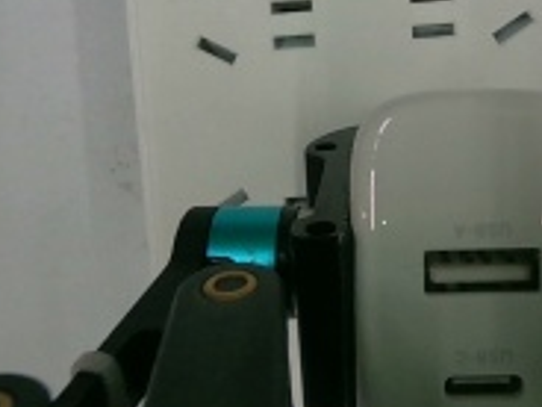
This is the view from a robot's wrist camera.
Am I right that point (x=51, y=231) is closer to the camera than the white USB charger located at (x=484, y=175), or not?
no
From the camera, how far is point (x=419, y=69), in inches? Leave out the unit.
4.4
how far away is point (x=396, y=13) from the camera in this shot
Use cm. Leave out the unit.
11.1
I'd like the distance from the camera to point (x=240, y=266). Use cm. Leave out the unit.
7.9
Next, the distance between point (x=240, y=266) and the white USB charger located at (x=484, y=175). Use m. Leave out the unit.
0.031
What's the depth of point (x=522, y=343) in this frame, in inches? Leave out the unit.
3.0
